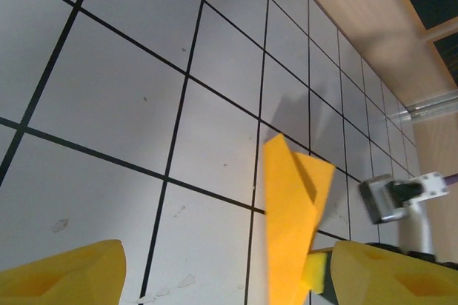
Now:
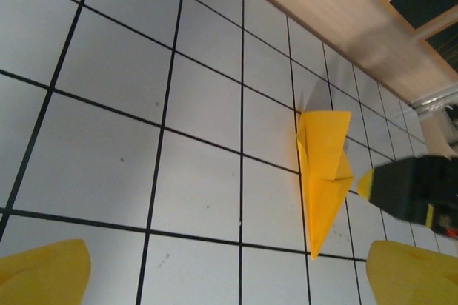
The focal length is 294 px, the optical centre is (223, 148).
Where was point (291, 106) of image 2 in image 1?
[306, 84]
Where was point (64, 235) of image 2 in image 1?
[81, 166]
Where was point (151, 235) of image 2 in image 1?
[169, 184]
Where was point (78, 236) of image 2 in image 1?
[95, 170]
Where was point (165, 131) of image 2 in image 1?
[189, 80]
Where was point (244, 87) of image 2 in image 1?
[266, 54]
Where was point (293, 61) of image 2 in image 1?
[311, 40]
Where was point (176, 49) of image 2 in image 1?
[205, 0]
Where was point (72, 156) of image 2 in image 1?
[94, 84]
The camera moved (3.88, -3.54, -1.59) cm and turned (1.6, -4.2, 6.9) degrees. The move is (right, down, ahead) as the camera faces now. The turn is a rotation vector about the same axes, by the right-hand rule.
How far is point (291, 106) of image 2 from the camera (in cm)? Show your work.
In image 1: (306, 84)
Lens distortion: small
Without the rotation = (306, 84) rotated by (-1.6, 4.2, -6.9) degrees = (321, 80)
Shift in x = 321 - 291 = 30 px
Pixels from centre = 321 - 223 = 98 px
Depth = (focal length · move right - pixels from centre · move ahead) / shift = (294 · 3.88 - 98 · (-1.59)) / 30 = (1140.72 - (-155.82)) / 30 = 1296.54 / 30 = 43.2 cm
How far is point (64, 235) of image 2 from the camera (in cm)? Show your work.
In image 1: (81, 166)
Lens distortion: small
Without the rotation = (81, 166) rotated by (-1.6, 4.2, -6.9) degrees = (110, 189)
Shift in x = 110 - 64 = 46 px
Pixels from centre = 110 - 223 = -113 px
Depth = (focal length · move right - pixels from centre · move ahead) / shift = (294 · 3.88 - (-113) · (-1.59)) / 46 = (1140.72 - 179.67) / 46 = 961.05 / 46 = 20.9 cm
